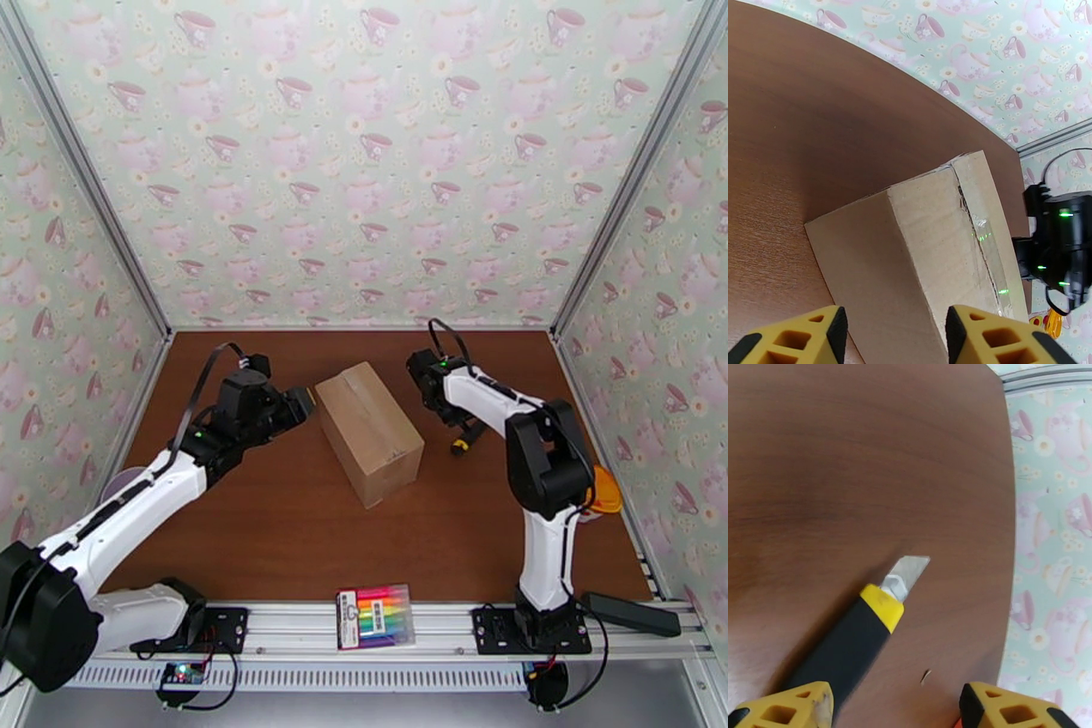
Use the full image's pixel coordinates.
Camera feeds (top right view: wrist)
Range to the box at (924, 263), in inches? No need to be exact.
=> around 6 inches
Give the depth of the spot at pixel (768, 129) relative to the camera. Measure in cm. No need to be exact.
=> around 26 centimeters
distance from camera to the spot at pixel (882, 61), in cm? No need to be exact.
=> around 44 centimeters
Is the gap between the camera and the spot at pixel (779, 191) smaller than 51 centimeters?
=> yes
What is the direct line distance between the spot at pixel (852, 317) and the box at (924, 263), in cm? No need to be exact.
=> around 14 centimeters
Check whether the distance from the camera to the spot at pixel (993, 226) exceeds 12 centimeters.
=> yes
